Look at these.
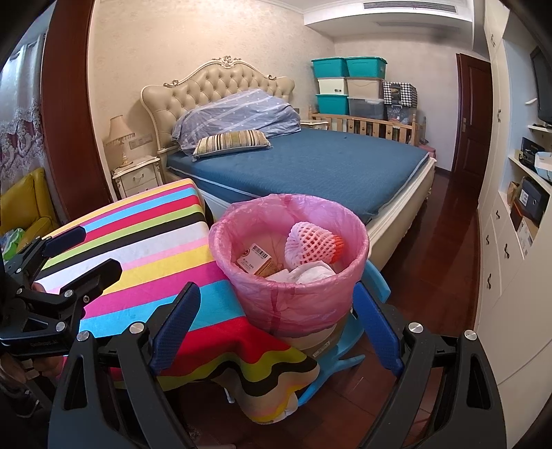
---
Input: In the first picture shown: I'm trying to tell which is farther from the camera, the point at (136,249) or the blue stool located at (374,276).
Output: blue stool located at (374,276)
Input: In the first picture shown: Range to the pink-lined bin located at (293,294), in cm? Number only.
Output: 22
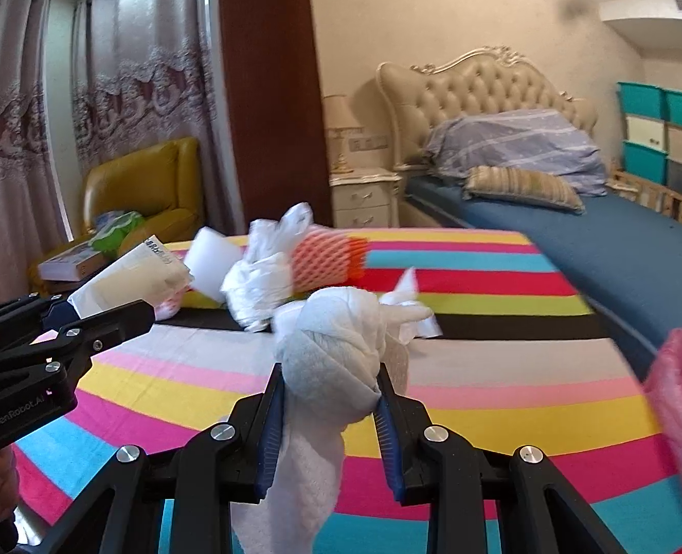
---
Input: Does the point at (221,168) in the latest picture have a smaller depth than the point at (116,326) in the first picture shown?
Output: No
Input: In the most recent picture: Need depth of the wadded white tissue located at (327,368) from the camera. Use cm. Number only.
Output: 9
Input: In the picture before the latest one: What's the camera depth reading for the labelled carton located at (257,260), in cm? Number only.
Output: 37
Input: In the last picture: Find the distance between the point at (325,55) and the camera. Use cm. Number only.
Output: 171
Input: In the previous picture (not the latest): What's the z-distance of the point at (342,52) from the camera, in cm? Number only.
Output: 295
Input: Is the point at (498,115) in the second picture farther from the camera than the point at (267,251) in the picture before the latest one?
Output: Yes
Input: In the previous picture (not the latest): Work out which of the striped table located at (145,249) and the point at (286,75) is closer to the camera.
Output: striped table located at (145,249)
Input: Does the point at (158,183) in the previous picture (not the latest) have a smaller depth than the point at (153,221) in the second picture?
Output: No
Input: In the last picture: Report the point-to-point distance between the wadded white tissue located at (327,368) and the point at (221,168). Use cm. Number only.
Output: 193
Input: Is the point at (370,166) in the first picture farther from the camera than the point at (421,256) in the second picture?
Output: Yes
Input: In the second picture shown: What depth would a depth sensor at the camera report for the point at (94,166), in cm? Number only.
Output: 166
